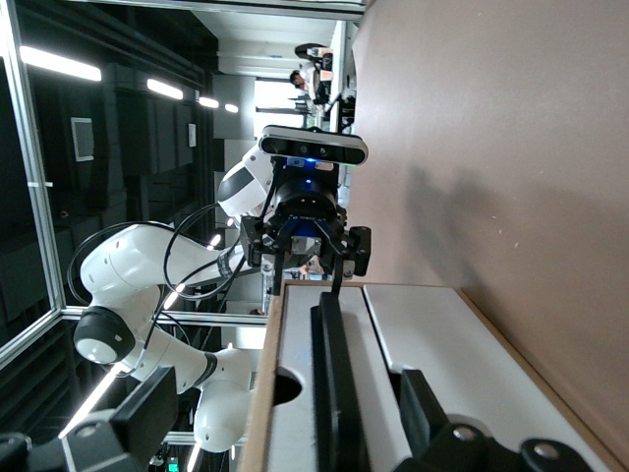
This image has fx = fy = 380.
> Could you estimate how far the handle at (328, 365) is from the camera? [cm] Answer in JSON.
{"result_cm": 22.1}
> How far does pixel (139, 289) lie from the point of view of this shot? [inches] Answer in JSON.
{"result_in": 26.7}
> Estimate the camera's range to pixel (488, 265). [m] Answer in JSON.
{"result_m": 0.364}
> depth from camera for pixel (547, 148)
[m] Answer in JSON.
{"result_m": 0.282}
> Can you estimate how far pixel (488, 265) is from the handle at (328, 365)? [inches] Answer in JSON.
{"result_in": 8.6}
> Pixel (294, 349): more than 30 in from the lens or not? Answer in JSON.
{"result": false}
